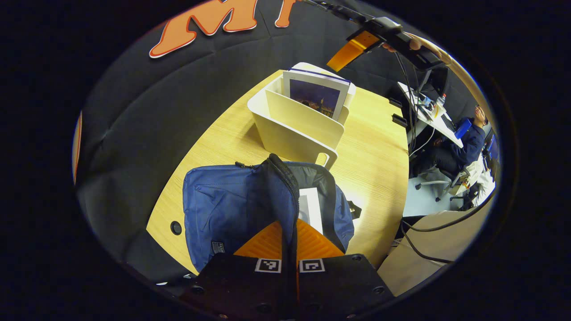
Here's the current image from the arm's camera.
Find the distance between pixel (336, 94) and the camera. Roughly is fine. Answer: 283 mm
Find the distance between pixel (196, 150) and the camera. Roughly is fine. Answer: 454 mm
How far is pixel (366, 91) from where the picture was taken? Roughly is fine. Answer: 626 mm
Pixel (231, 157) is it farther from camera than pixel (321, 121)? Answer: Yes
Is the gap between the camera and pixel (379, 180) smaller than 900 mm? Answer: Yes
Camera distance of pixel (395, 217)? Roughly is fine. Answer: 323 mm
How much distance lies between pixel (379, 180) and pixel (366, 91), point to point? Roughly is fine. Answer: 612 mm
If I drew a straight line from pixel (395, 217) to pixel (336, 94), how long would it be? Roughly is fine. Answer: 446 mm
